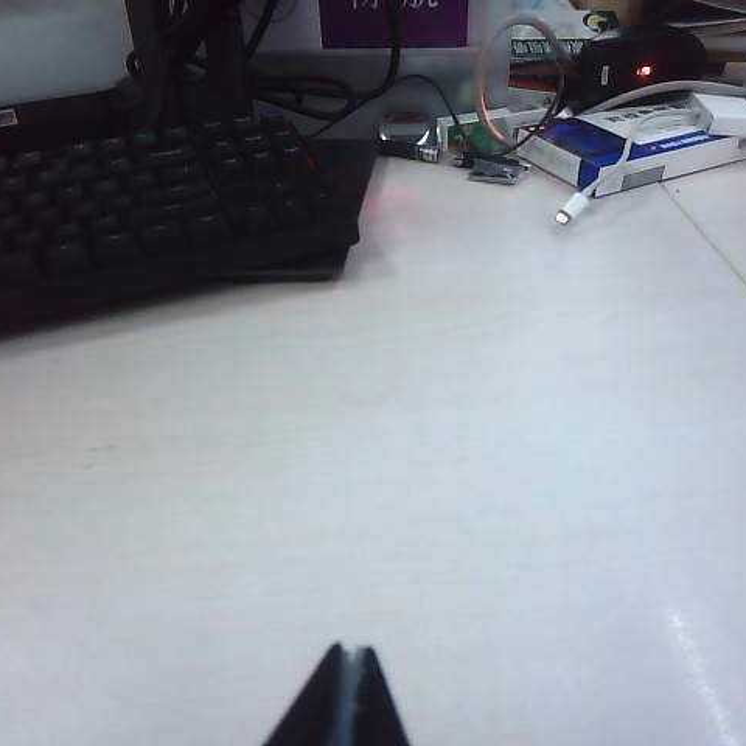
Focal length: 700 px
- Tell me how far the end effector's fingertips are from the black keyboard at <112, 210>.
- 0.354 metres
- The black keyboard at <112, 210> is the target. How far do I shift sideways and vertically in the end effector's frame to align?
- left 0.161 metres; down 0.029 metres
